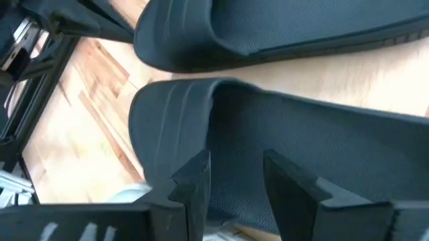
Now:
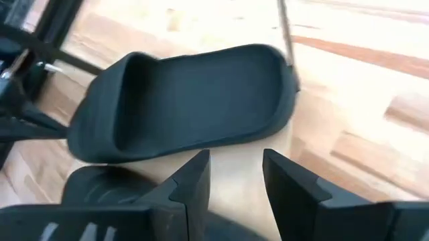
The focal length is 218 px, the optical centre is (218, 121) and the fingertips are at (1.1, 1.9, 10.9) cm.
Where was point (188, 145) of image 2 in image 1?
[298, 42]
